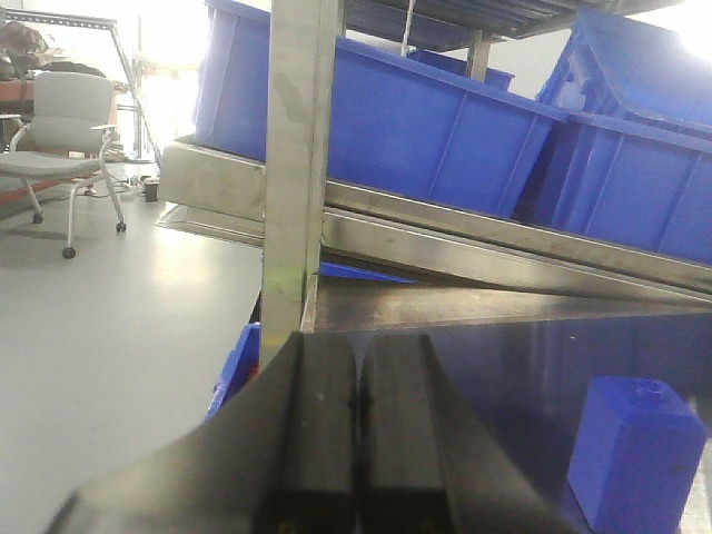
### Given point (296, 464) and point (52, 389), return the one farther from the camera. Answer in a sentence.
That's point (52, 389).

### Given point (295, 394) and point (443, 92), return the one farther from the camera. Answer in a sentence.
That's point (443, 92).

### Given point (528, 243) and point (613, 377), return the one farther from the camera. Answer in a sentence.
That's point (528, 243).

